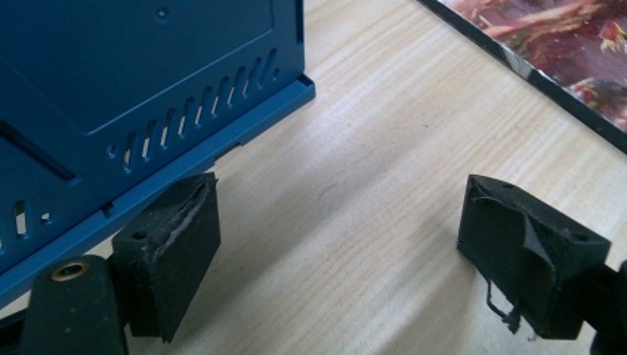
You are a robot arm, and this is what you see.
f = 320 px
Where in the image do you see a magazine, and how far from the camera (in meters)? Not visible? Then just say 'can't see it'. <562, 51>, 0.142 m
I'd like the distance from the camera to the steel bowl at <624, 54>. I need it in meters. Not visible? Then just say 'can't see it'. can't see it
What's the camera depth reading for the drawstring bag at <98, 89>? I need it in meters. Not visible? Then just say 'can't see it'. can't see it
